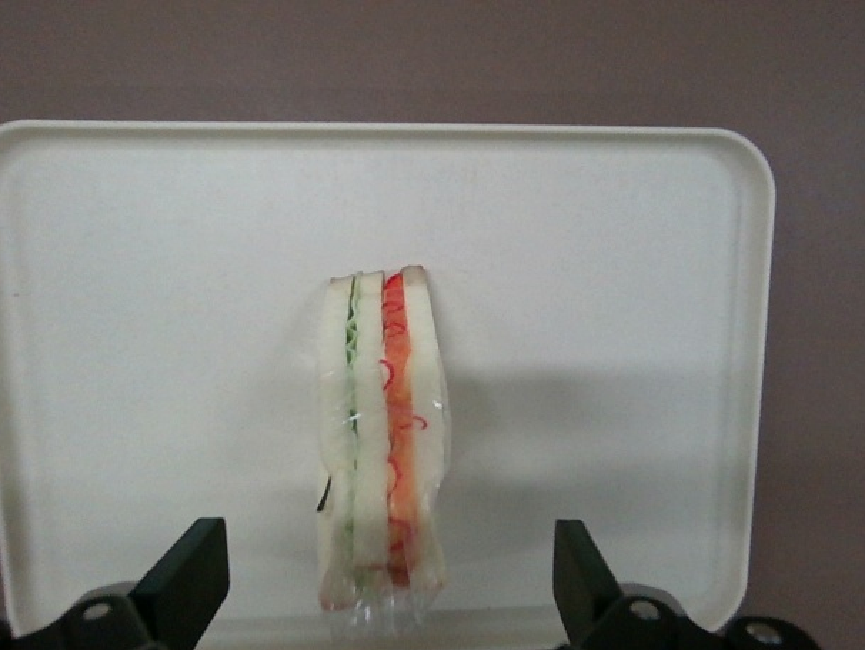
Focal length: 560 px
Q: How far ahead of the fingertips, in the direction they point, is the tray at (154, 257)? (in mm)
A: 115 mm or so.
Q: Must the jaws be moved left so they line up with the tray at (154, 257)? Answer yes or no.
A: Yes
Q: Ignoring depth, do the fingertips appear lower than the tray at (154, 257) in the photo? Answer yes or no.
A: Yes.
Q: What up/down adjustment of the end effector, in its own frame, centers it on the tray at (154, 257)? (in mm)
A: Shift 79 mm up.
